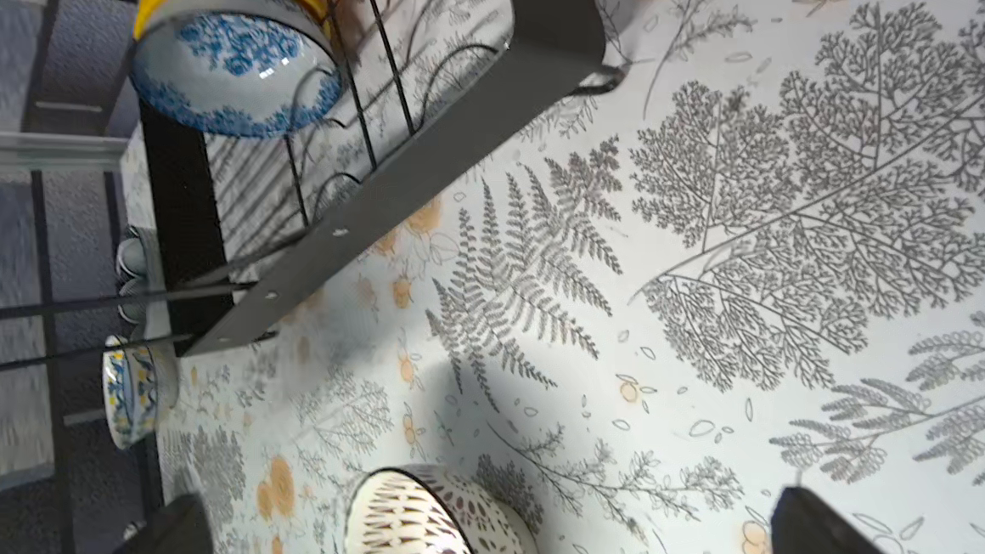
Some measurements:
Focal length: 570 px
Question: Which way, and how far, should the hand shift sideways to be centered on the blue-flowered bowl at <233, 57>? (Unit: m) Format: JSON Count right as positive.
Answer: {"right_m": -0.178}

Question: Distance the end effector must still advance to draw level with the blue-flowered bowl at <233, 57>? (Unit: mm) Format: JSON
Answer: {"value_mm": 327}

